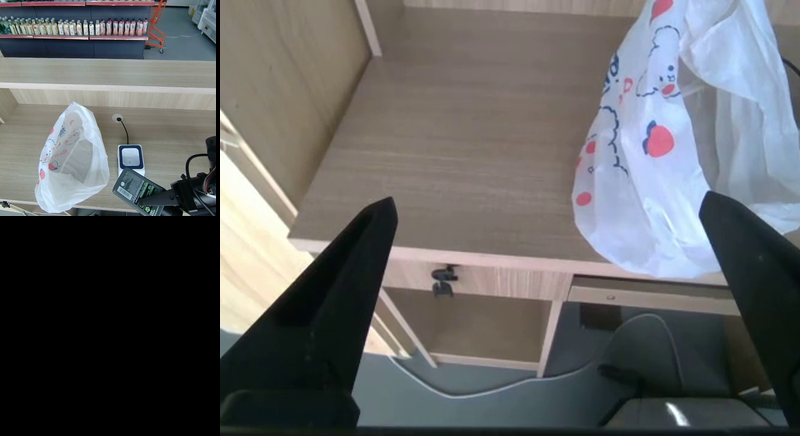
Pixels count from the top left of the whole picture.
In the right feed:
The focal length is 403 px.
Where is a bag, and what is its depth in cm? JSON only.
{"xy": [667, 133], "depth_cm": 33.6}
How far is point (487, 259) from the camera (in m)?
0.436
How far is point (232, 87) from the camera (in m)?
0.379
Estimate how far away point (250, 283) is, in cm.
69.9
